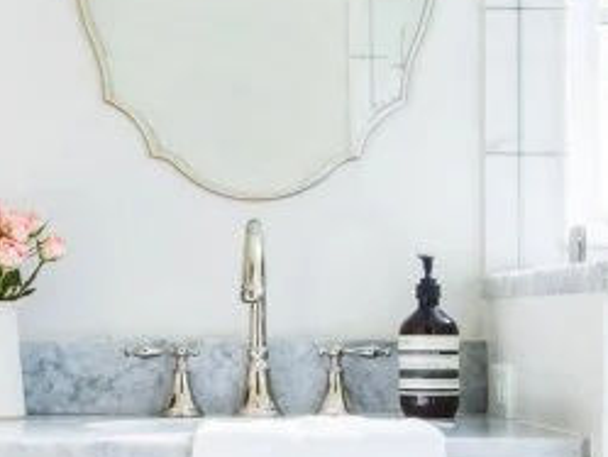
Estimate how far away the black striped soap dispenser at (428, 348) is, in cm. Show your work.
Edge pixels: (429, 256), (428, 421)
Real size ≈ 21.8 cm
Size in pixels = √((429 − 428)² + (421 − 256)²) = 165 px
Focal length ≈ 1680 px
Distance = focal length × real size / size in pixels = 1680 × 21.8 / 165 = 222.0 cm
